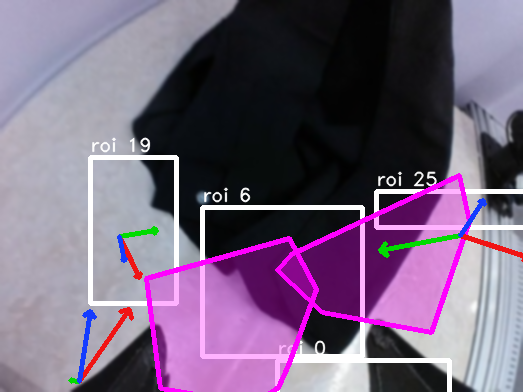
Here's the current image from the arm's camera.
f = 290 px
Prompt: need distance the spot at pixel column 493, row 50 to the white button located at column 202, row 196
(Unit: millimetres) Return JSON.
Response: {"estimate_mm": 650}

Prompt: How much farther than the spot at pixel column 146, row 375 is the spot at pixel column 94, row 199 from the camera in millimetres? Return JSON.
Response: {"estimate_mm": 196}

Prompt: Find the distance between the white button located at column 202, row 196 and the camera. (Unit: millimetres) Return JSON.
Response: {"estimate_mm": 285}

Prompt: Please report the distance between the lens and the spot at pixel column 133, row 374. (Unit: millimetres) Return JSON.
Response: {"estimate_mm": 67}

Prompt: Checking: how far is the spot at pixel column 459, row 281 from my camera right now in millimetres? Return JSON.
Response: {"estimate_mm": 313}

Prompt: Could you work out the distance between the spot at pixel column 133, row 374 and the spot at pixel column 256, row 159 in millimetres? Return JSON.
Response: {"estimate_mm": 254}

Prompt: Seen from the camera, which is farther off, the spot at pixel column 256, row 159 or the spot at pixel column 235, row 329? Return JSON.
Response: {"estimate": "spot at pixel column 256, row 159"}

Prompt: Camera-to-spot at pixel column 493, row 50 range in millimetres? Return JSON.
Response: {"estimate_mm": 418}

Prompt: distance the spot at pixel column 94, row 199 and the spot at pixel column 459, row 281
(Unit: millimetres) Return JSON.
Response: {"estimate_mm": 459}

